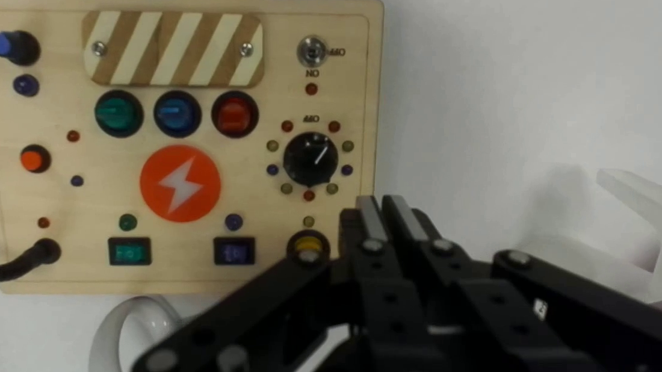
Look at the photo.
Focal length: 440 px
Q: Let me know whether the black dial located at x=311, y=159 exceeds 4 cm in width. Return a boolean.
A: false
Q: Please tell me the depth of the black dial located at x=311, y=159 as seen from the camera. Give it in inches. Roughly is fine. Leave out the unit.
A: 8
